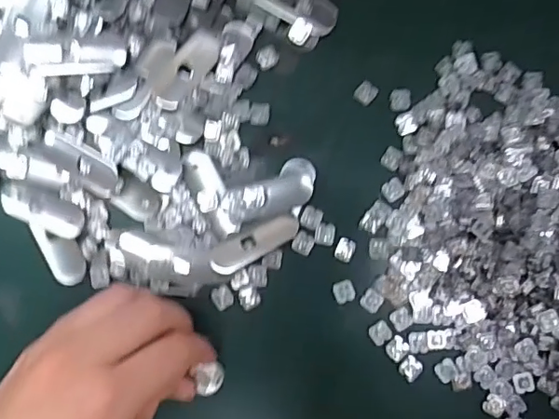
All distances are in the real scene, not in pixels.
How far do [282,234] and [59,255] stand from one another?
122 mm

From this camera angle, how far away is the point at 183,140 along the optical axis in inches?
11.73

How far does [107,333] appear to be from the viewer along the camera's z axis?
232mm

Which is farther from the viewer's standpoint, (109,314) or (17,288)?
(17,288)

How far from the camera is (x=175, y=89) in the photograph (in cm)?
29.5

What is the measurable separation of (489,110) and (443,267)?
3.49 inches

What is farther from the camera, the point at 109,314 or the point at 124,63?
the point at 124,63

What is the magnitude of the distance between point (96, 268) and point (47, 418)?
0.098 m

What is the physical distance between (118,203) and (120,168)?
0.019 m

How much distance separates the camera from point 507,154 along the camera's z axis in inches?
11.37

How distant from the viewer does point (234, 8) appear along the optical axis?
30.6cm

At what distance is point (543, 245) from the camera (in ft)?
0.923

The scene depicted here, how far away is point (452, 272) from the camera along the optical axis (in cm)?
28.6

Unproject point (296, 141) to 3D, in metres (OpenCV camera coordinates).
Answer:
(0.009, -0.037, 0.301)

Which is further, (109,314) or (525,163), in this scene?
(525,163)

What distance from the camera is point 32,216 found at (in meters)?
0.300

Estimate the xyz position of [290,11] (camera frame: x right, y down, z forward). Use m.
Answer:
(0.006, -0.109, 0.302)

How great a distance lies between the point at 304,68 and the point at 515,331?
0.586ft

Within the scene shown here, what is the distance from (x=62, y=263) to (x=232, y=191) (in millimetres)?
99

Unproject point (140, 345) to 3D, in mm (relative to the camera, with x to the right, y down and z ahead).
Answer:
(-60, 59, 235)

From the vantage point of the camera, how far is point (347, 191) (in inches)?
11.66
